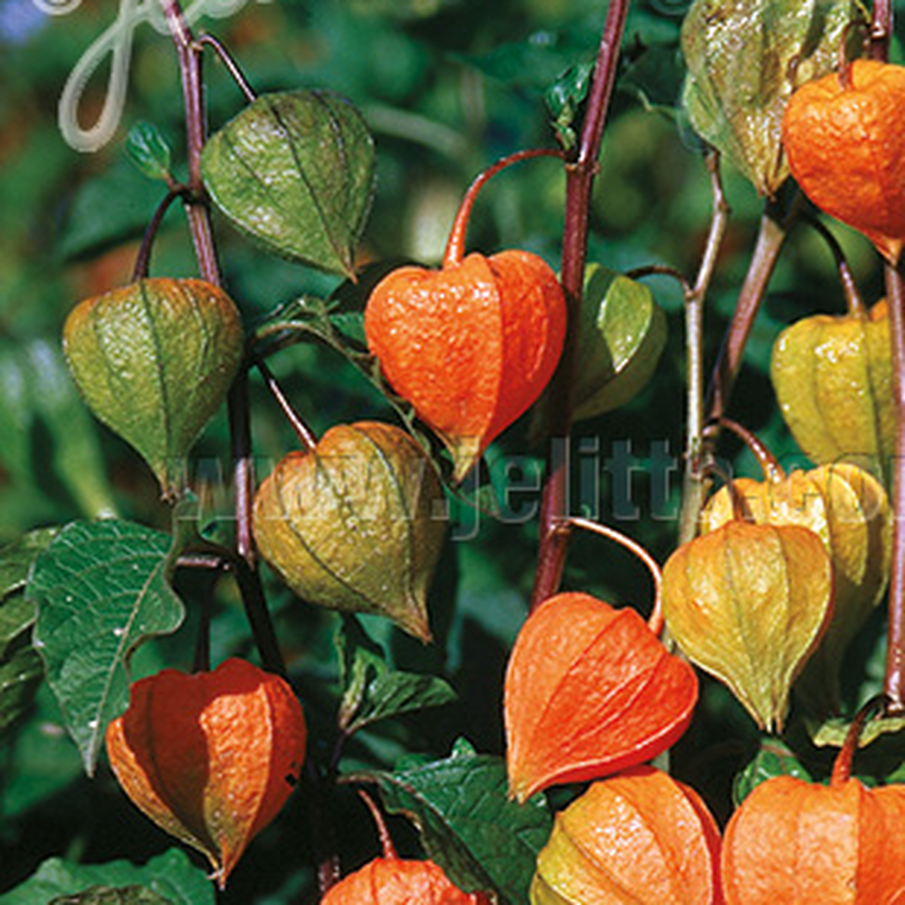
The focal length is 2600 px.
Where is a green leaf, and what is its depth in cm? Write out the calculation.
Position in the image: (100, 617)
Opposite edges: (86, 769), (115, 524)
Apparent size = sqrt((115 - 86)^2 + (769 - 524)^2) = 247 px
Physical size: about 5.1 cm
Distance = focal length * physical size / apparent size = 2600 * 5.1 / 247 = 53.7 cm
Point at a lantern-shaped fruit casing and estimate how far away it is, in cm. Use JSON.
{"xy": [836, 886], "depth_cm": 54.1}
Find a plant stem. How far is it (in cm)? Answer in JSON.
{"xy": [579, 232], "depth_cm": 58.4}
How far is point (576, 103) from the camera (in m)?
0.581
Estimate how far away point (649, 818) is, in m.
0.559
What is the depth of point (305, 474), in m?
0.564
